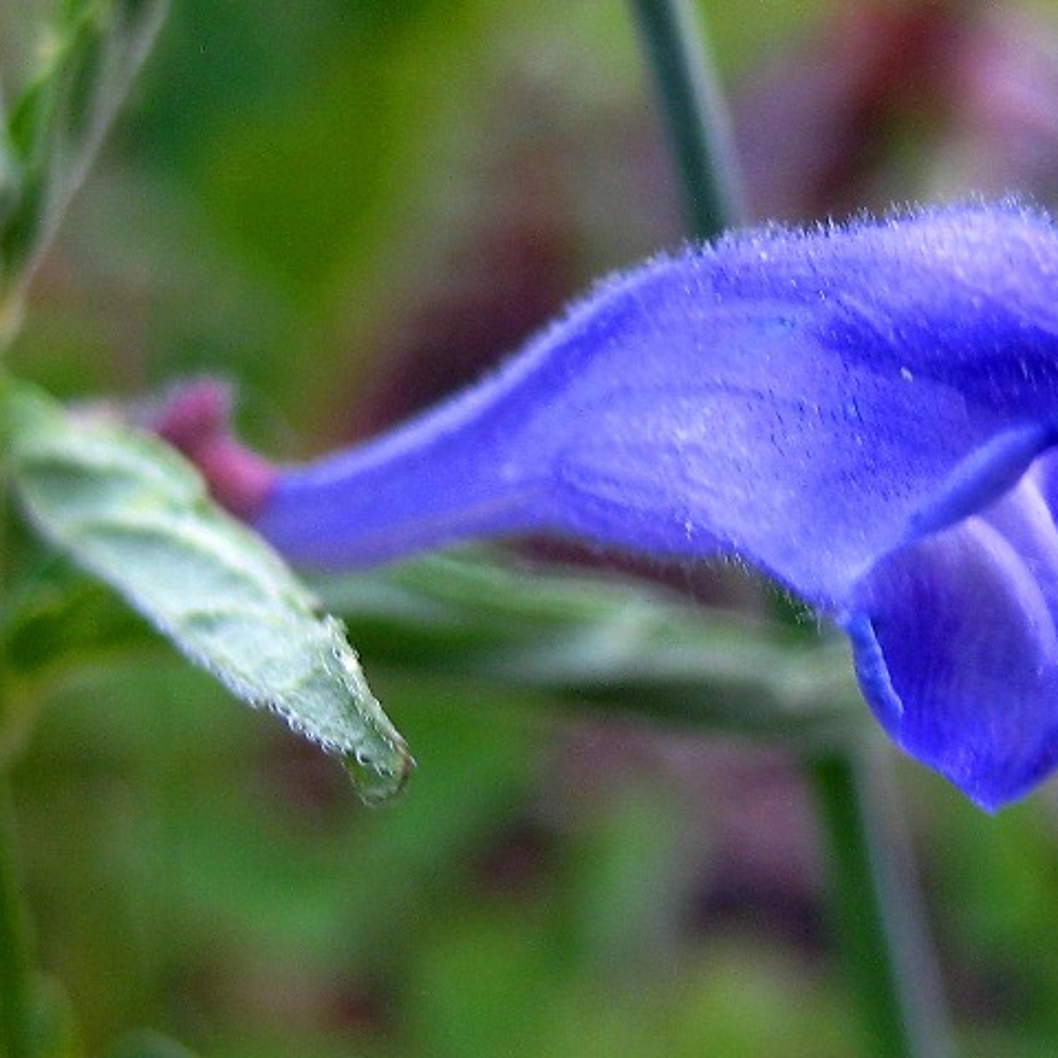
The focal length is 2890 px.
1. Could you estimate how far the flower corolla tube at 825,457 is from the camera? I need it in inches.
Maybe 2.4 inches.
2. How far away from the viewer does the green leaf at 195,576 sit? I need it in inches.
Depth: 2.5 inches.
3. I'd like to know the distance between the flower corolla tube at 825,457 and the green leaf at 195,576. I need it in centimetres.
Close to 1.4 centimetres.
